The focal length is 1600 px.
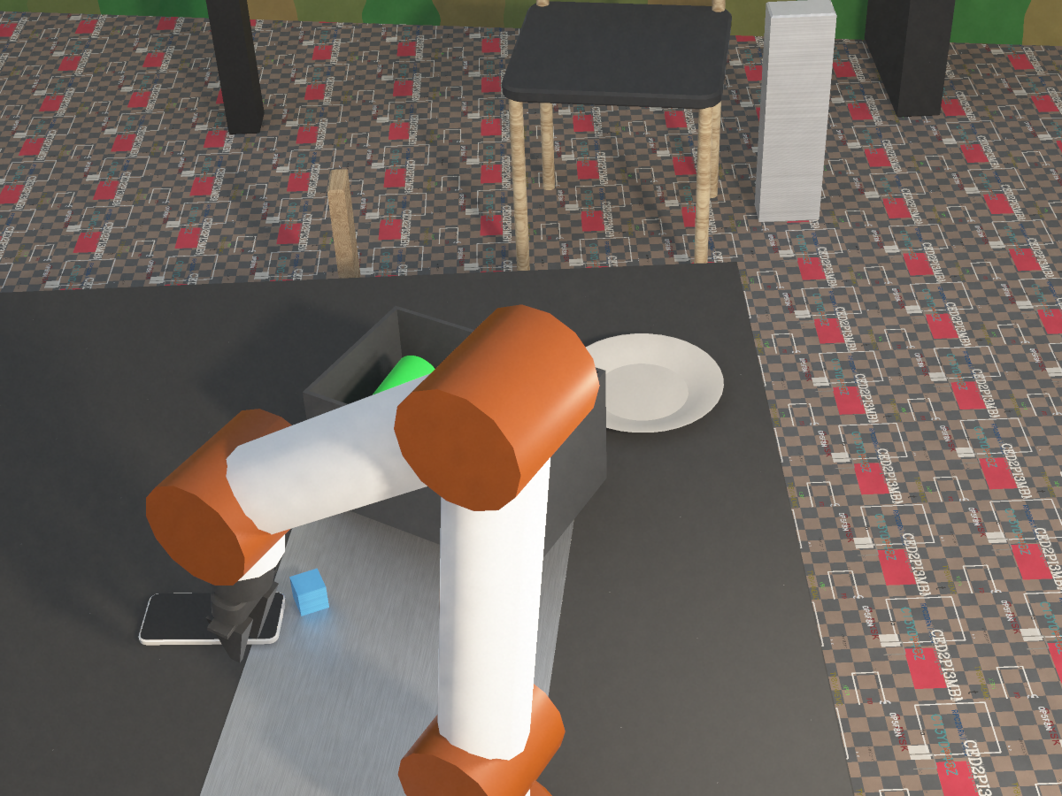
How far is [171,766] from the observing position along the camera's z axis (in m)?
1.68

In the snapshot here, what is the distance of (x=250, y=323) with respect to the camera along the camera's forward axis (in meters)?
2.31

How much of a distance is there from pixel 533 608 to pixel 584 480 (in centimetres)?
62.6

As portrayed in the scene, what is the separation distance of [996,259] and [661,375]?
61.21 inches

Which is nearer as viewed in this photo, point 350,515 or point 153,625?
point 153,625

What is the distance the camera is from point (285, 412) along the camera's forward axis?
7.038 feet

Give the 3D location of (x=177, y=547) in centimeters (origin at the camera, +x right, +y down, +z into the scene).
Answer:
(-31.3, 13.2, 142.0)

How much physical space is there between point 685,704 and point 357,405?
0.62m

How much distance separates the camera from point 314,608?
1846 mm

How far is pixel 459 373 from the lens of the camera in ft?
3.81

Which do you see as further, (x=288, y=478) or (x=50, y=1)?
(x=50, y=1)

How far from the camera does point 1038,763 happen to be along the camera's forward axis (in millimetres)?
2400

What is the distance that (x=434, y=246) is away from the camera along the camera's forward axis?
358.5 centimetres

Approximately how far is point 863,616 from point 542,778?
1.13 metres

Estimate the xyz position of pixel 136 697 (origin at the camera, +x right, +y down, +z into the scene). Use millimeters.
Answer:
(-432, 328, 1759)

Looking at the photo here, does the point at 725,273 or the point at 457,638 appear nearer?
the point at 457,638

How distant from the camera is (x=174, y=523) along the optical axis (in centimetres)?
140.0
